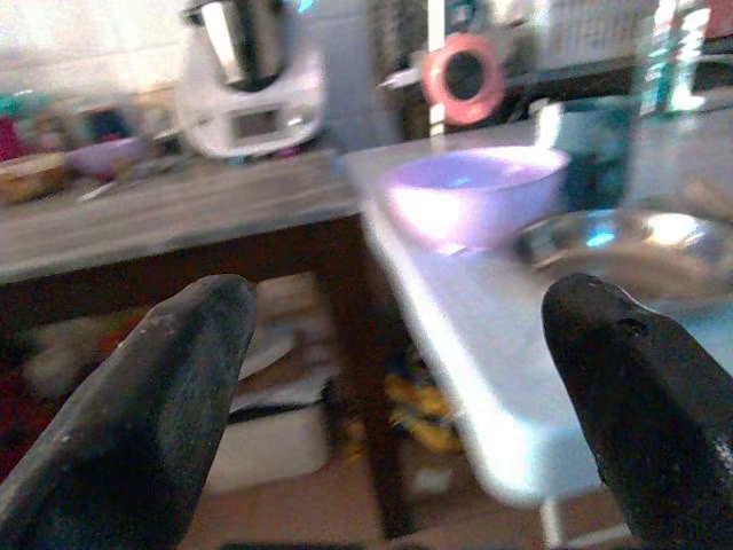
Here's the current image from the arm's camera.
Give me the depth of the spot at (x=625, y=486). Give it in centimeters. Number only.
7.2
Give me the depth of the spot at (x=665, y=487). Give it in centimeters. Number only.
6.3
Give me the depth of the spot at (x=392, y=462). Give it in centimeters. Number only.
81.7
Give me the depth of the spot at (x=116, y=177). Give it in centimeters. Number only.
93.1
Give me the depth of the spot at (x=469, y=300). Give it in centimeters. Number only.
30.7
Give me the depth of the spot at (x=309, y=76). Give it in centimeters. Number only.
89.4
